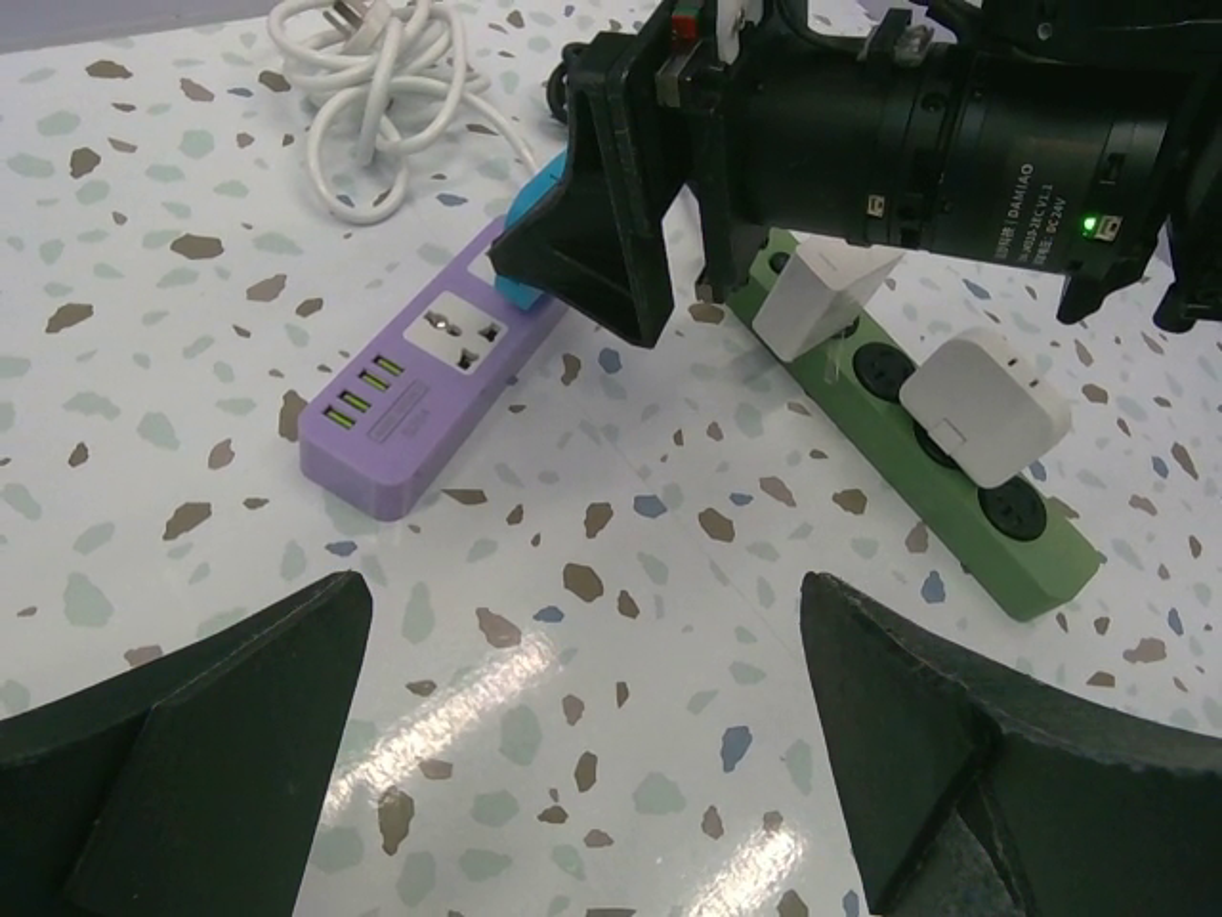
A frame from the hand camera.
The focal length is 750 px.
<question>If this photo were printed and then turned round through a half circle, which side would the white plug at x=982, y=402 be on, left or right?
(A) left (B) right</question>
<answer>(A) left</answer>
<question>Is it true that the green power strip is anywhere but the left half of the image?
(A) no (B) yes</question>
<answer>(B) yes</answer>
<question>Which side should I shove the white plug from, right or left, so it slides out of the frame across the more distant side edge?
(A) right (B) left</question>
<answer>(A) right</answer>
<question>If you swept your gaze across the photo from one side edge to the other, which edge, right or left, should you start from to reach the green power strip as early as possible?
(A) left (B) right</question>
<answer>(B) right</answer>
